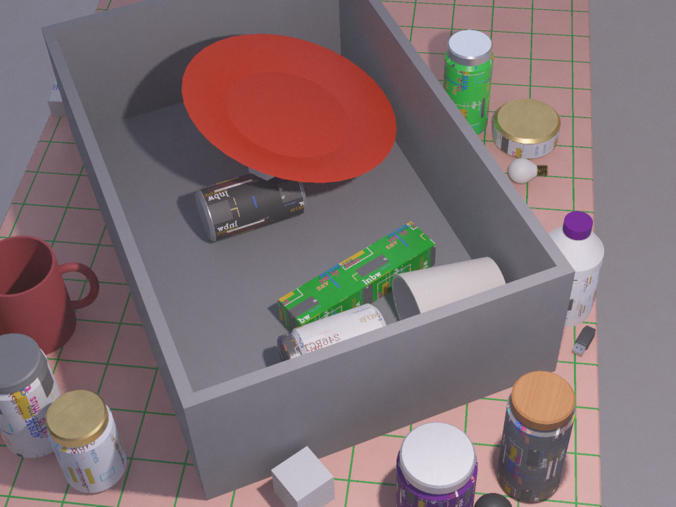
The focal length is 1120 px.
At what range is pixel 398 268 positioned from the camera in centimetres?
127.3

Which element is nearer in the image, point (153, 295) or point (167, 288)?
point (153, 295)

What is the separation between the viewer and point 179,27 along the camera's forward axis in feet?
4.699

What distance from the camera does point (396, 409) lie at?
1146 millimetres

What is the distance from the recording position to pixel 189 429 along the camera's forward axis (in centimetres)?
102.9

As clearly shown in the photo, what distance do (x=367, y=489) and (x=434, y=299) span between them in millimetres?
209

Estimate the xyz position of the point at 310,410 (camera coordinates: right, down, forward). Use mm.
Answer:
(-26, 152, 1085)

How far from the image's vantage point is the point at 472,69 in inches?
53.99

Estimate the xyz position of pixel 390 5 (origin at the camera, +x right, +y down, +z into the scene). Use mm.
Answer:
(78, -368, 1653)

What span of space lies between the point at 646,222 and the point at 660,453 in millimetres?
590

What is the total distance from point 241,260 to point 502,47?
0.522 m

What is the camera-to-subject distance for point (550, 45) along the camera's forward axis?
1.581 metres

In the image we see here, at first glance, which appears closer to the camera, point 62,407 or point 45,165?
point 62,407

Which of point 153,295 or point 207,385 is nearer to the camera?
point 153,295

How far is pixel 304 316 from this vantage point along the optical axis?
4.026 feet

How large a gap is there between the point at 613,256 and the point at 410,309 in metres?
1.263

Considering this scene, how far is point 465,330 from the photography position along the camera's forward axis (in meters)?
1.090
